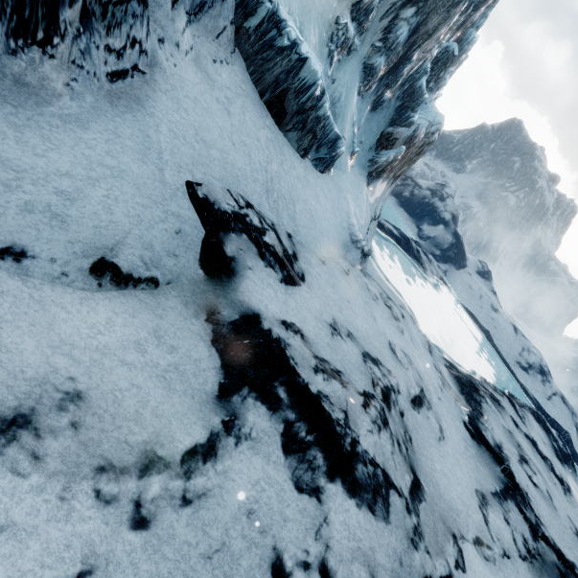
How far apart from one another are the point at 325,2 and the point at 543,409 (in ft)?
112

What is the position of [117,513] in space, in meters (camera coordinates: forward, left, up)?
(2.12, 1.20, -1.57)

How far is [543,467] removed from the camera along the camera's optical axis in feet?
38.4

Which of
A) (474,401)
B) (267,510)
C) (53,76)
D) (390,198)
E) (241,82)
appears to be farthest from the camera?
(390,198)

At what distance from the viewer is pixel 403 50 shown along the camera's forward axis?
11.0 m

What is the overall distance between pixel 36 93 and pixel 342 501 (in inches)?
218

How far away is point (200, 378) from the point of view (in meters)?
3.27

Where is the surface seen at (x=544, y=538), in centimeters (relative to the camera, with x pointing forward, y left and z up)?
(708, -605, -589)

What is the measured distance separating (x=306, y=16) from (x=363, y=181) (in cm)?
624

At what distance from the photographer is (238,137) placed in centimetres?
612

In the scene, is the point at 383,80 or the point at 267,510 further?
the point at 383,80

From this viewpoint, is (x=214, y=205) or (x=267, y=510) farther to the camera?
(x=214, y=205)

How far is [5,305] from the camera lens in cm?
247

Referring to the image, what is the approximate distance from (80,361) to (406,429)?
5523mm

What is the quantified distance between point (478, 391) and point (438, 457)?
6.28 meters

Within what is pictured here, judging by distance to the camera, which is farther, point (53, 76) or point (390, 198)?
point (390, 198)

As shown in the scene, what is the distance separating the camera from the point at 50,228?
298cm

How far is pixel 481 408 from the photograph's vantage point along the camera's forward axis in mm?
10255

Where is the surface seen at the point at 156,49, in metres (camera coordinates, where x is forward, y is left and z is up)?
(4.58, 1.93, 3.50)

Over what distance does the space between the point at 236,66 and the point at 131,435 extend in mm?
7080

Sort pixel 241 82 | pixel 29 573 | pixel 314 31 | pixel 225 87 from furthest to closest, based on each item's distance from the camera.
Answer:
pixel 314 31 > pixel 241 82 > pixel 225 87 > pixel 29 573

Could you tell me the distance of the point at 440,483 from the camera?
5787 millimetres

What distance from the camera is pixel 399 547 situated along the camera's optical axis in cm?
374
